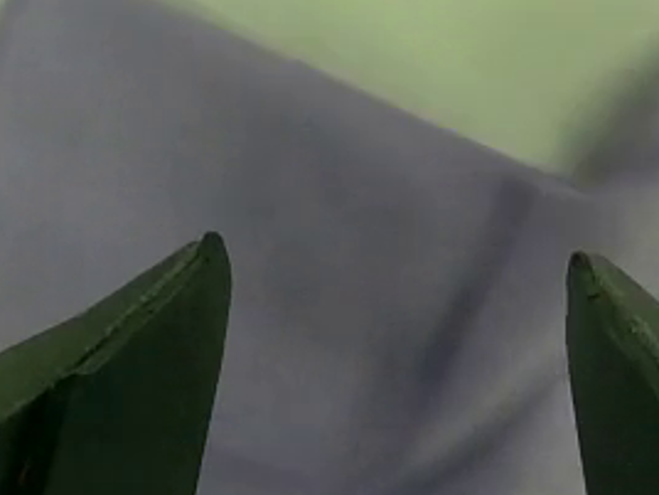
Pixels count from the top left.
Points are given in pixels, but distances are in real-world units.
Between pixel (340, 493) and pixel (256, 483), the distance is twenty-four millimetres.
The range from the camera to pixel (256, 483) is two hundred sixty-four millimetres.
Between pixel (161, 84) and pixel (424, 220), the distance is seventy-four millimetres.
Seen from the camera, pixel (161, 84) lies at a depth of two hundred nineteen millimetres.
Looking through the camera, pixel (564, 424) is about two hundred seventy-six millimetres away.
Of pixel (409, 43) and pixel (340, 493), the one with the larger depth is pixel (340, 493).
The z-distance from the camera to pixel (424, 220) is two hundred forty-seven millimetres.
